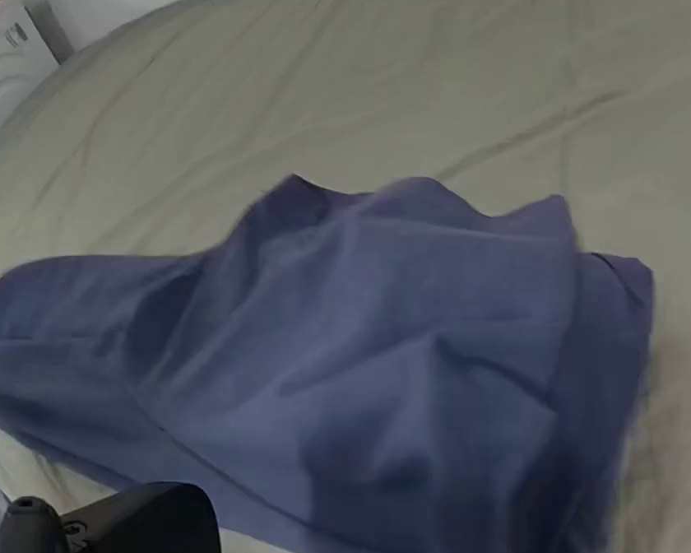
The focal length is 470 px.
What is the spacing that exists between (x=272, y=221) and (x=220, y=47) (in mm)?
426

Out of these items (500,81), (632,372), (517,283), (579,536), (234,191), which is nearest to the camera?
(579,536)

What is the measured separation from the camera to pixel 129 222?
380 mm

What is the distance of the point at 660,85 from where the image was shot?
0.771 ft

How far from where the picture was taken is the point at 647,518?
0.123 metres

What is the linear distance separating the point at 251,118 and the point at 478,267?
0.279 m

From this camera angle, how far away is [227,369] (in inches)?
9.43

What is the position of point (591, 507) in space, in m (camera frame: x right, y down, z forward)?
(0.082, 0.084, 0.137)

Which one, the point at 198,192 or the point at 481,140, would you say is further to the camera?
the point at 198,192

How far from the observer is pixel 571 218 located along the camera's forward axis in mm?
204

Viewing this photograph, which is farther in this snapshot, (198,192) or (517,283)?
(198,192)

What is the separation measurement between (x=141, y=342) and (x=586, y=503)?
9.89 inches

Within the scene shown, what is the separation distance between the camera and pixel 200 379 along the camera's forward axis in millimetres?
244

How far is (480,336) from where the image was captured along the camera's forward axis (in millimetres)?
184

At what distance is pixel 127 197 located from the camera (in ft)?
1.344

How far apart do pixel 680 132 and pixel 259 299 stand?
256 mm

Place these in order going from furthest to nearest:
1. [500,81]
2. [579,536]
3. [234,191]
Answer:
[234,191], [500,81], [579,536]

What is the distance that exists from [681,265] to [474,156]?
0.441ft

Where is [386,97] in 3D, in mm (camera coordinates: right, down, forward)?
(26, -134, 335)

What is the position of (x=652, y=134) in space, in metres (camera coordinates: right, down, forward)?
(0.170, -0.083, 0.216)

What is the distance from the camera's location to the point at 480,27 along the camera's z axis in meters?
0.356

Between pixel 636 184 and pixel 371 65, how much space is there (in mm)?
256

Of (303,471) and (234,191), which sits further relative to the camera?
(234,191)
